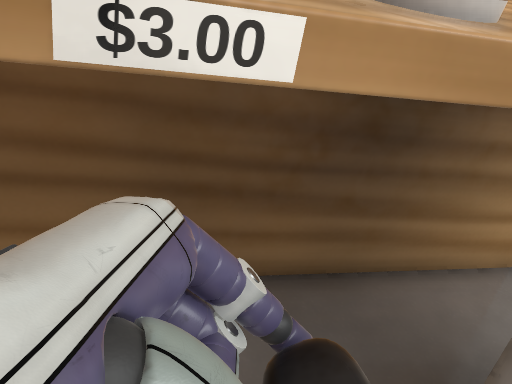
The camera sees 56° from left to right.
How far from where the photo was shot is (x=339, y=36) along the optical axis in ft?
0.487

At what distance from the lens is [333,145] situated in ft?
1.540

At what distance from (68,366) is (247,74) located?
4.07 inches

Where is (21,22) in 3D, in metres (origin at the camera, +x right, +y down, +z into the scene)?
(-0.061, -0.044, 0.125)

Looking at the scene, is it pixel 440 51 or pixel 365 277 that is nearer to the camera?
pixel 440 51

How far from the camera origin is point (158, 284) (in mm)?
102

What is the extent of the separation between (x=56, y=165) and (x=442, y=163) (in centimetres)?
38.6

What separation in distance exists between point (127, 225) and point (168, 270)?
0.013 meters

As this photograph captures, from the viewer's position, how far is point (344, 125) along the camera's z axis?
18.14 inches

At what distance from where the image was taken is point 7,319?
6.4 centimetres

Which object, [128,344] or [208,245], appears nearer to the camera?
[128,344]

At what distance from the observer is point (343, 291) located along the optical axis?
53.8 cm

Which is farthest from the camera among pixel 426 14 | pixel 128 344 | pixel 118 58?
pixel 426 14

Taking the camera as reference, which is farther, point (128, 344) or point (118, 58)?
point (118, 58)

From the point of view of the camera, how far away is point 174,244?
114mm

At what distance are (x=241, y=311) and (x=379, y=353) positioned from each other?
34.9 centimetres

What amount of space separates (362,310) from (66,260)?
472mm

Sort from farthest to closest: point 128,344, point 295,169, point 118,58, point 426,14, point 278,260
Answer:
point 278,260 → point 295,169 → point 426,14 → point 118,58 → point 128,344

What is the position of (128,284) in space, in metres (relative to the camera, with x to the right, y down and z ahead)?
(-0.024, 0.017, 0.090)

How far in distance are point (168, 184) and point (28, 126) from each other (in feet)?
0.415

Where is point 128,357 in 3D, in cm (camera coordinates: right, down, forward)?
(-2.1, 2.7, 7.8)

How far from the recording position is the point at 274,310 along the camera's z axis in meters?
0.167

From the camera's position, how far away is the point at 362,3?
177mm
